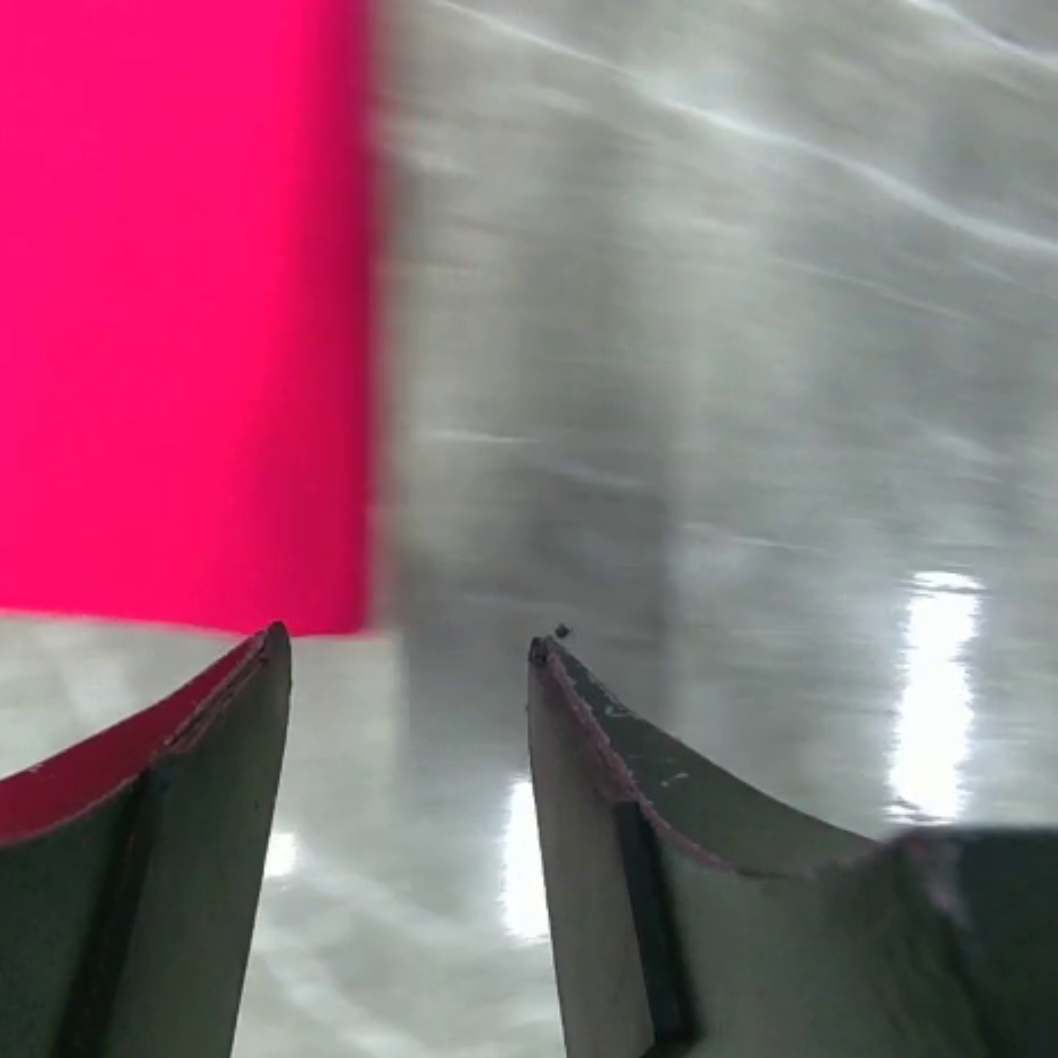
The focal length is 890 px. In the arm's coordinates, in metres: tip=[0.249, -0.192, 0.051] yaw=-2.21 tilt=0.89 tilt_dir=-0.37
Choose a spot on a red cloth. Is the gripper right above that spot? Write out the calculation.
Red cloth: pixel (35, 296)
Going straight down, the gripper lands at: (473, 630)
Error right in the image: about -0.106 m
Error up in the image: about 0.074 m
Image right, in the arm's axes = (cos(yaw), sin(yaw)) = (cos(-2.21), sin(-2.21)) = (-0.597, -0.803)
Image up, in the arm's axes = (-sin(yaw), cos(yaw)) = (0.803, -0.597)
Move = error right * image right + error up * image up = -0.106 * (-0.597, -0.803) + 0.074 * (0.803, -0.597) = (0.123, 0.041) m
Goal = tip + move = (0.249, -0.192) + (0.123, 0.041) = (0.372, -0.151) m
Distance to move = sqrt(0.123^2 + 0.041^2) = 0.130 m
Lined up (within 0.02 m)? 0.130 >= 0.02, so no
